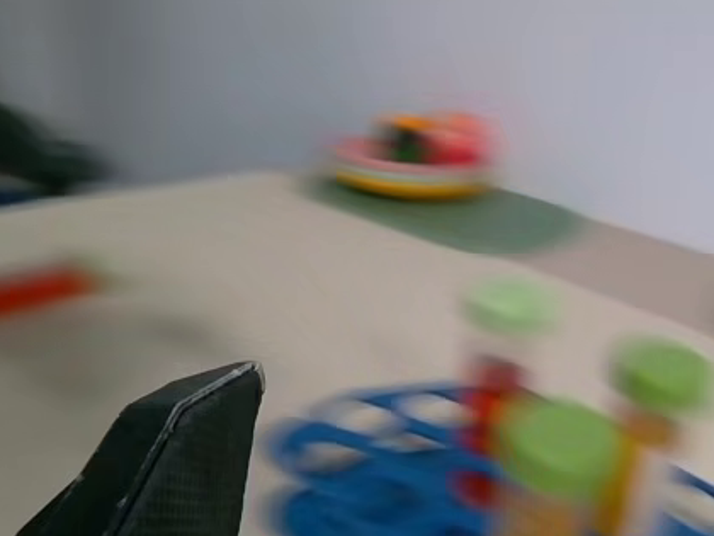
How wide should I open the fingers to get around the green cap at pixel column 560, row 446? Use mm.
Roughly 33 mm
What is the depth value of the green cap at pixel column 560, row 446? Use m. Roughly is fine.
Roughly 0.19 m
